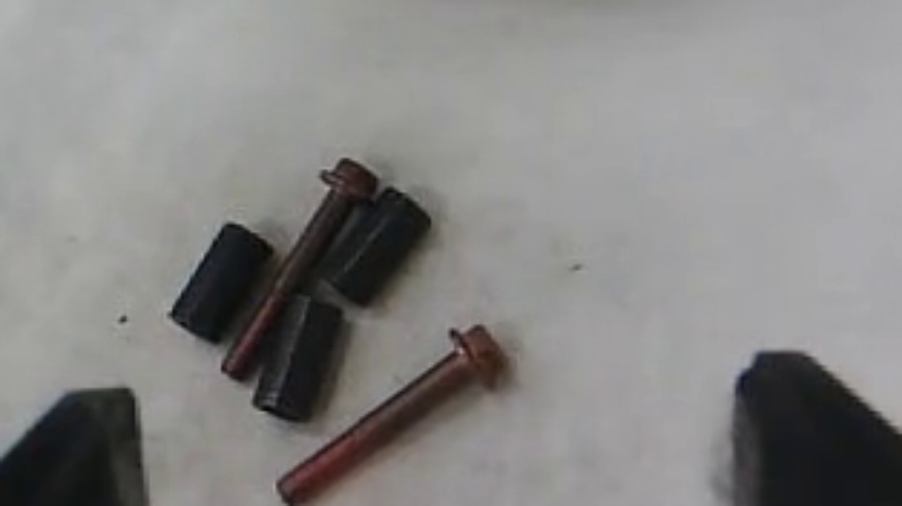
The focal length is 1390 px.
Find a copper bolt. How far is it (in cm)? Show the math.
Pixel: (475, 363)
Edge pixels: (283, 477), (498, 345)
Span in the image = √((498 − 283)² + (477 − 345)²) = 252 px
Real span ≈ 7.1 cm
Depth = focal length × real span / span in the image = 1390 × 7.1 / 252 = 39.2 cm
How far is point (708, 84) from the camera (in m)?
0.428
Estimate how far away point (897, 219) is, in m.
0.393
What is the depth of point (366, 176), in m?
0.427
